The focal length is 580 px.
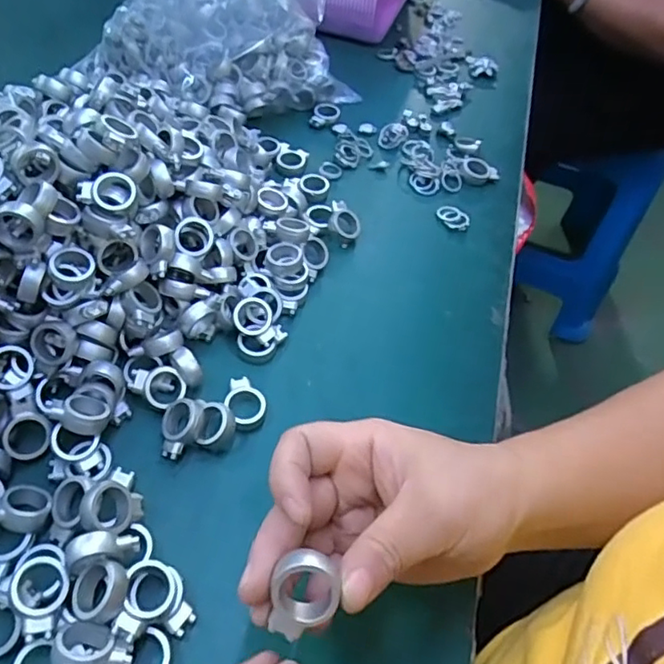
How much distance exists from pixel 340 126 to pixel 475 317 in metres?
0.24

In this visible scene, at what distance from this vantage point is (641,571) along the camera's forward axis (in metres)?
0.23

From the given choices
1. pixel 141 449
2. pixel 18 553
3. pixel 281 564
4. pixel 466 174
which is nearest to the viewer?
pixel 281 564

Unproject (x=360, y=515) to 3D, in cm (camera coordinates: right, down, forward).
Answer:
(1.1, 8.1, 27.5)

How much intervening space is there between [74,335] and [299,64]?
0.35 metres

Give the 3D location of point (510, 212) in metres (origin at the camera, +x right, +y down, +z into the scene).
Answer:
(0.150, -0.104, 0.507)

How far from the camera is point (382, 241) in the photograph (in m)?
0.47

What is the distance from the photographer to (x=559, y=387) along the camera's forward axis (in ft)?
4.40

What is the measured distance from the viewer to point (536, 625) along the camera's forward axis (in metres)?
0.30

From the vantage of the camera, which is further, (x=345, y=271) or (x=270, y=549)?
(x=345, y=271)

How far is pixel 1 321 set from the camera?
32.1 cm

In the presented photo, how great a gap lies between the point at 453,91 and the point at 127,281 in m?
0.42

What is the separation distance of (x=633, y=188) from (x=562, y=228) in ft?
1.26

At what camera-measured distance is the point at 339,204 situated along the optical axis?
1.498 ft

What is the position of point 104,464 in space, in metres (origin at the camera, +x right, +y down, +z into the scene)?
(-0.128, 0.073, 0.322)

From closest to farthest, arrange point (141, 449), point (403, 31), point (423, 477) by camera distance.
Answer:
1. point (423, 477)
2. point (141, 449)
3. point (403, 31)

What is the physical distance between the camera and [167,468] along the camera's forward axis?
1.105ft

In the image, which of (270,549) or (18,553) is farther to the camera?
(18,553)

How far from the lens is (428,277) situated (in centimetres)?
45.4

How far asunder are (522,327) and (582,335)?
128 millimetres

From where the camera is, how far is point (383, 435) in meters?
0.27

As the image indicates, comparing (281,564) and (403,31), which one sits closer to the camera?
(281,564)

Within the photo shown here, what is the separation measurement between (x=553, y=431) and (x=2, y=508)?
28.0 cm
